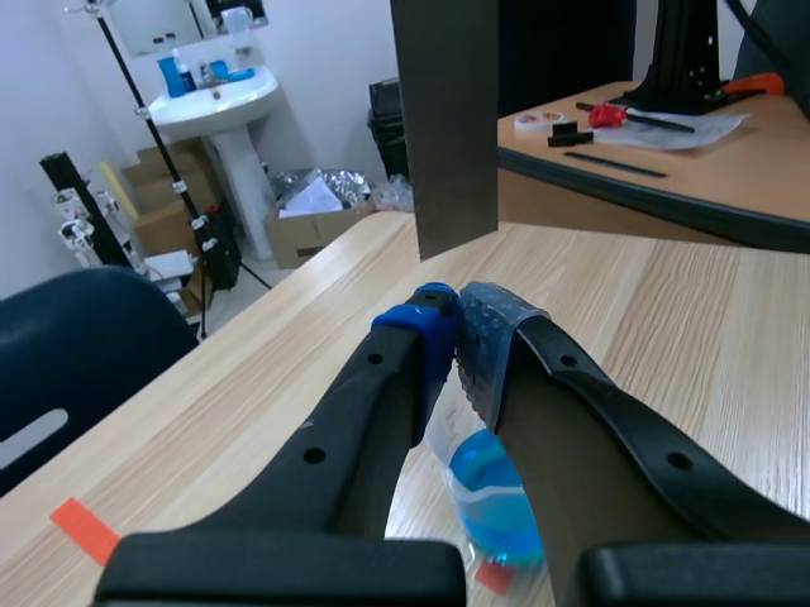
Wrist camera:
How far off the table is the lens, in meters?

About 0.307 metres.

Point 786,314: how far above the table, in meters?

About 0.000 metres.

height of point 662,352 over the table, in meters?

About 0.000 metres.

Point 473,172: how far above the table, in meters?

About 0.237 metres.

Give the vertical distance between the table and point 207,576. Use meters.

About 0.268 metres.

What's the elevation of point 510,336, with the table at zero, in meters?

About 0.242 metres.

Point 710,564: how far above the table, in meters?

About 0.260 metres.

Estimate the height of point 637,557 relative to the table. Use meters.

About 0.261 metres.

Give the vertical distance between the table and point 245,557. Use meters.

About 0.267 metres.

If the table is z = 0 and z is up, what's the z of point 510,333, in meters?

About 0.242 metres.

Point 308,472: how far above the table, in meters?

About 0.256 metres.

